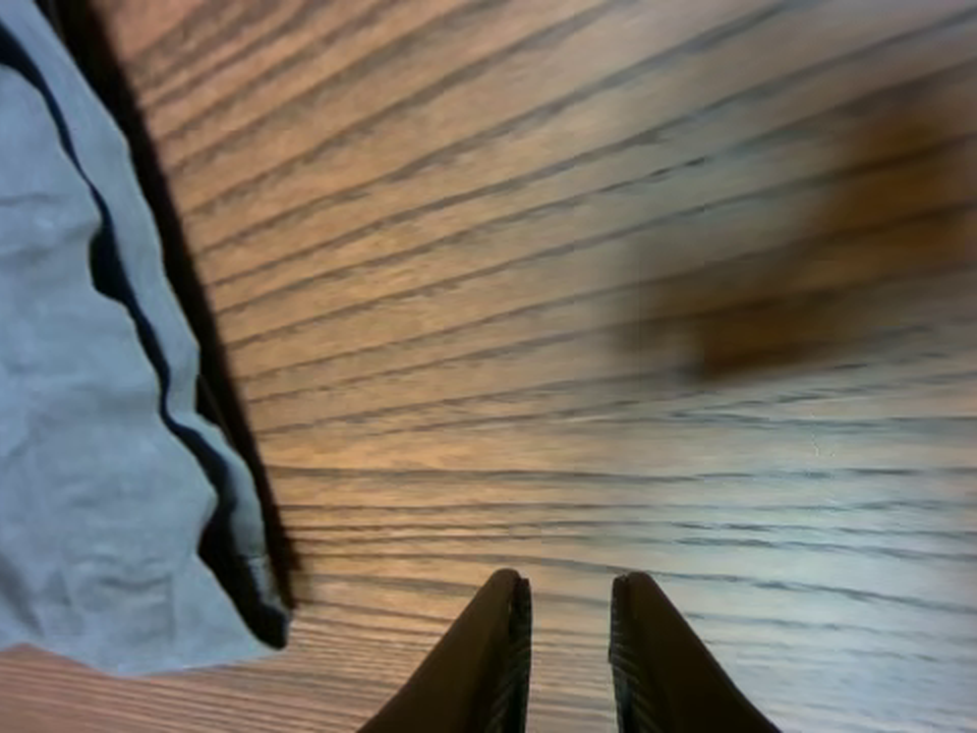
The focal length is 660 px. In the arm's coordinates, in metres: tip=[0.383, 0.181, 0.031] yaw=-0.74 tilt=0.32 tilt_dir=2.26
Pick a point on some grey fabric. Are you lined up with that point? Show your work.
Grey fabric: at (74, 499)
Going straight down, the gripper lands at: (630, 471)
Gap right in the picture ≈ -0.166 m
Gap up in the picture ≈ -0.042 m
Picture right, in the arm's axes = (cos(yaw), sin(yaw)) = (cos(-0.74), sin(-0.74)) = (0.738, -0.674)
Picture up, in the arm's axes = (-sin(yaw), cos(yaw)) = (0.674, 0.738)
Move = gap right × picture right + gap up × picture up = -0.166 × (0.738, -0.674) + (-0.042) × (0.674, 0.738) = (-0.151, 0.081) m
New position = tip + move = (0.383, 0.181) + (-0.151, 0.081) = (0.232, 0.262) m
Length of the move = √((-0.151)² + 0.081²) = 0.171 m
Lined up (within 0.02 m)? 0.171 ≥ 0.02, so no
